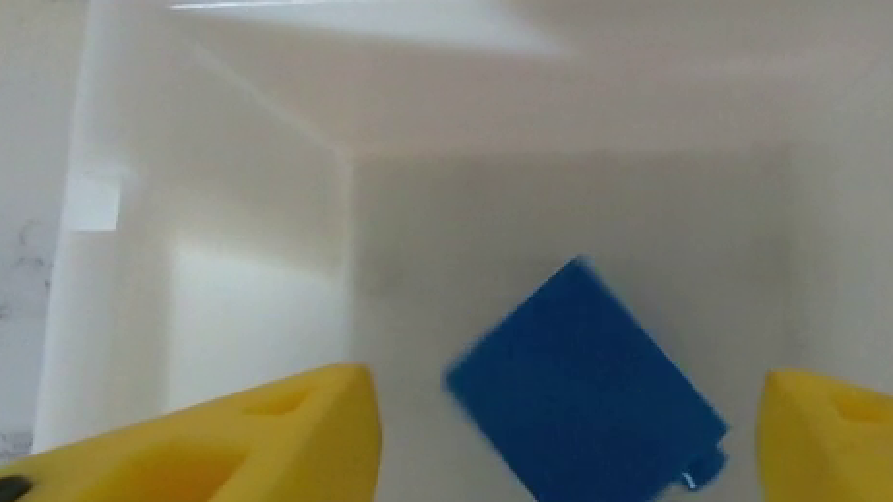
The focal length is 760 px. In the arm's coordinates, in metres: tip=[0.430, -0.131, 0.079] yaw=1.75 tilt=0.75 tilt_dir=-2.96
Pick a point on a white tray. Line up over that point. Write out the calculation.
White tray: pixel (859, 150)
Where the gripper would land: (570, 386)
Error right in the picture ≈ 0.061 m
Error up in the picture ≈ 0.050 m
Picture right, in the arm's axes = (cos(yaw), sin(yaw)) = (cos(1.75), sin(1.75)) = (-0.178, 0.984)
Picture up, in the arm's axes = (-sin(yaw), cos(yaw)) = (-0.984, -0.178)
Move = error right · picture right + error up · picture up = 0.061 · (-0.178, 0.984) + 0.050 · (-0.984, -0.178) = (-0.060, 0.051) m
New position = tip + move = (0.430, -0.131) + (-0.060, 0.051) = (0.370, -0.080) m
Length of the move = √((-0.060)² + 0.051²) = 0.079 m
Already lined up (within 0.02 m)? 0.079 ≥ 0.02, so no
